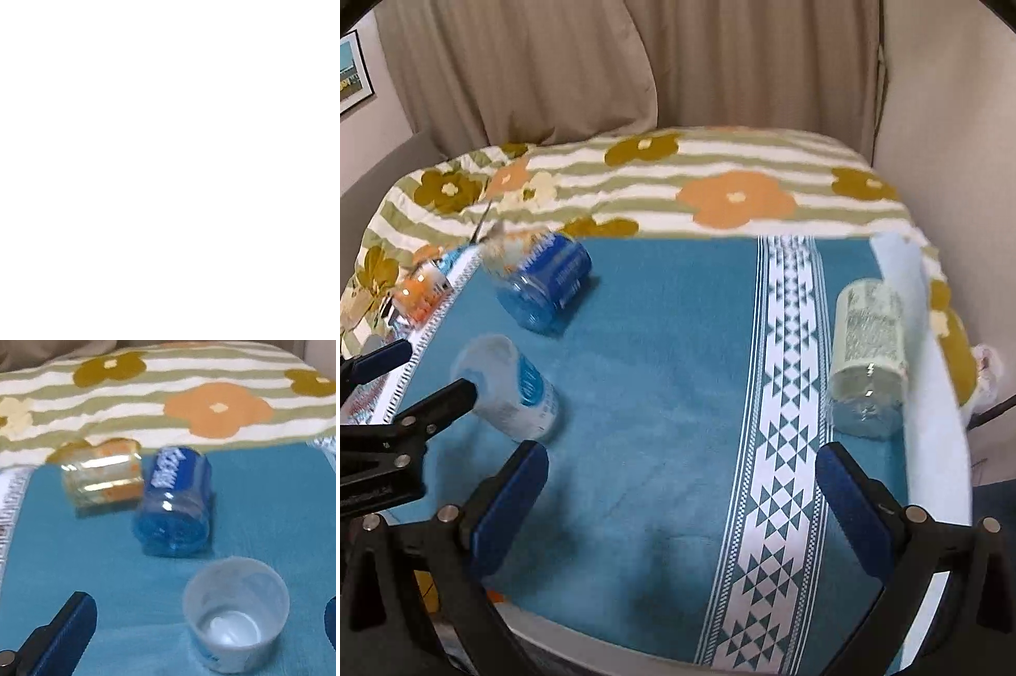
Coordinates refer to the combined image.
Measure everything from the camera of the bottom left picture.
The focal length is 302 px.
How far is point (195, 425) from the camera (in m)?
0.74
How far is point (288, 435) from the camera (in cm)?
71.9
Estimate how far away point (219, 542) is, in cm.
28.6
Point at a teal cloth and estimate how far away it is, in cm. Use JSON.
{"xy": [263, 508], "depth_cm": 31.8}
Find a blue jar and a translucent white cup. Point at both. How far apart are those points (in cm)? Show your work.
Blue jar: pixel (175, 508), depth ≈ 23.6 cm
Translucent white cup: pixel (237, 615), depth ≈ 23.1 cm
Difference in the image plane ≈ 9.9 cm
Depth difference = 23.6 − 23.1 = 0.5 cm
Straight-line distance = √(difference in the image plane² + depth difference²) = √(9.9² + 0.5²) = 9.9 cm
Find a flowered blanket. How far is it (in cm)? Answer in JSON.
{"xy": [165, 395], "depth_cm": 82.3}
